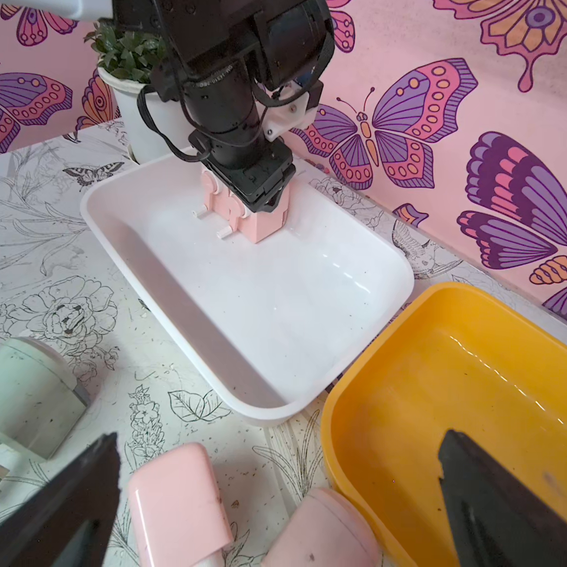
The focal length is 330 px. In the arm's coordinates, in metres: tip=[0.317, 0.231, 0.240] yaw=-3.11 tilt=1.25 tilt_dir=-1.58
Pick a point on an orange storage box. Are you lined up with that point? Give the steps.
Orange storage box: pixel (534, 435)
Spot straight below the gripper: (249, 558)
Gap right in the image ≈ 0.275 m
Gap up in the image ≈ 0.090 m
Image right, in the arm's axes = (cos(yaw), sin(yaw)) = (cos(-3.11), sin(-3.11)) = (-1.000, -0.032)
Image up, in the arm's axes = (-sin(yaw), cos(yaw)) = (0.032, -1.000)
Move = gap right × image right + gap up × image up = 0.275 × (-1.000, -0.032) + 0.090 × (0.032, -1.000) = (-0.272, -0.099) m
Goal = tip + move = (0.317, 0.231) + (-0.272, -0.099) = (0.045, 0.132) m
Length of the move = √((-0.272)² + (-0.099)²) = 0.289 m
Lined up (within 0.02 m)? 0.289 ≥ 0.02, so no
